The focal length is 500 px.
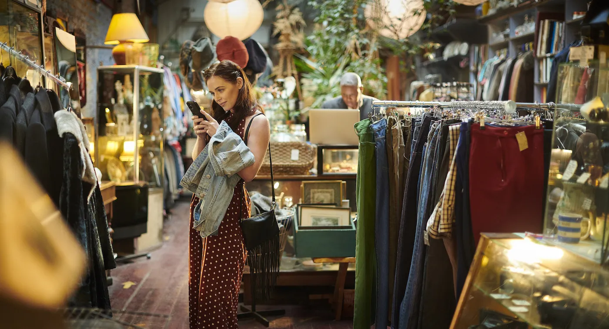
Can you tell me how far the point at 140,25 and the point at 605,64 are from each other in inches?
178

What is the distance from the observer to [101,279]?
211cm

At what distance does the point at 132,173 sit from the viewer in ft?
16.6

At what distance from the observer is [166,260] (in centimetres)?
492

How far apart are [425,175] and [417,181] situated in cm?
15

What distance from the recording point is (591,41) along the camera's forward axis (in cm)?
451

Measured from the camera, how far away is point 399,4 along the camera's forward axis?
14.7 ft

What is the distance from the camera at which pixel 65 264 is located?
1783 millimetres

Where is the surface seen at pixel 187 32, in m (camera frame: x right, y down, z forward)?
(-2.28, -2.56, 9.67)

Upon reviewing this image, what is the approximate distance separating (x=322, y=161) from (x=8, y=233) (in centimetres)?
245

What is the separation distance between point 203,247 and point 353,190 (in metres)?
1.67

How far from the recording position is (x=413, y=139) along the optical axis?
7.84ft

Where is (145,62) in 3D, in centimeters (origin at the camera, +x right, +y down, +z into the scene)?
(-169, -108, 529)

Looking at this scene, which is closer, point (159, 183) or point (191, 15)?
point (159, 183)

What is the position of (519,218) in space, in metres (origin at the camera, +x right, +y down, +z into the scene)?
(0.82, 0.20, 1.89)

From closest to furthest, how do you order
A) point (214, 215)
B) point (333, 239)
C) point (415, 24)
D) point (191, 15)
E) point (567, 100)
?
1. point (567, 100)
2. point (214, 215)
3. point (333, 239)
4. point (415, 24)
5. point (191, 15)

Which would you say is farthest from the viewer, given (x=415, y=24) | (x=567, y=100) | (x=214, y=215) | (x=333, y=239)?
(x=415, y=24)

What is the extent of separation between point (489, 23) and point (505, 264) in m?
5.73

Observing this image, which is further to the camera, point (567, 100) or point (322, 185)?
point (322, 185)

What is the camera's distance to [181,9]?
9609 mm

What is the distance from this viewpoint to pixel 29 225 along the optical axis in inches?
65.7

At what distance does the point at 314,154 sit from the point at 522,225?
6.86ft

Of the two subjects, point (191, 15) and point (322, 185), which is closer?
point (322, 185)
